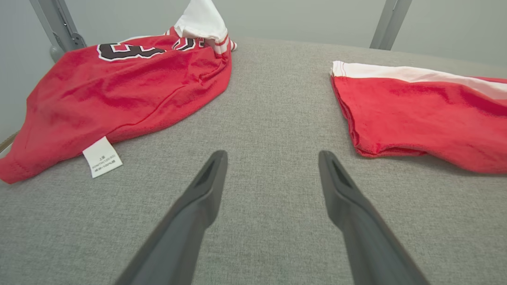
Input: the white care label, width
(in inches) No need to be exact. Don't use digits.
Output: one inch
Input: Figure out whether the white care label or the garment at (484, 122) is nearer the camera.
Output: the white care label
